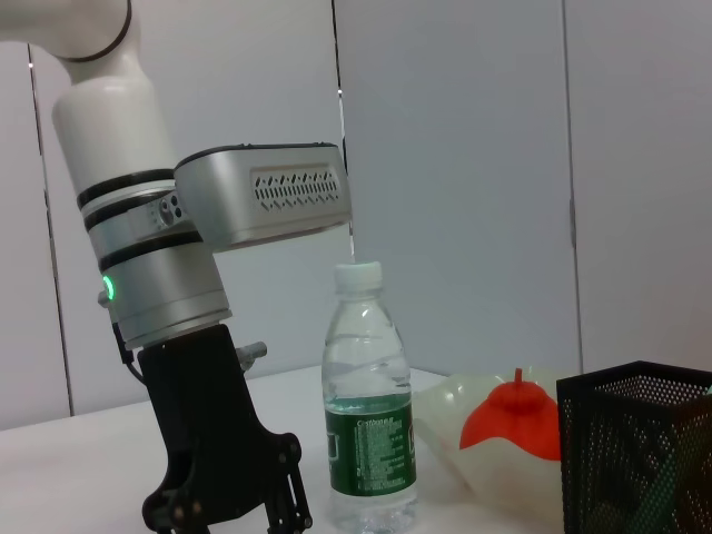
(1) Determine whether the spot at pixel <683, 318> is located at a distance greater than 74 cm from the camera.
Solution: no
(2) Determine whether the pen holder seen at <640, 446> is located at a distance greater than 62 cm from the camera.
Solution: no
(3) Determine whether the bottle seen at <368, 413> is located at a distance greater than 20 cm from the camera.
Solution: yes
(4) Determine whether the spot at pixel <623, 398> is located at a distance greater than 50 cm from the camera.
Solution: no
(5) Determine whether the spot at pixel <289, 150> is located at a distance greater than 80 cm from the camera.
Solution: no
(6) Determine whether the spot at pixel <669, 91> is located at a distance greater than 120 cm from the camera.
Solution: no
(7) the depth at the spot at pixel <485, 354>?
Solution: roughly 78.2 cm
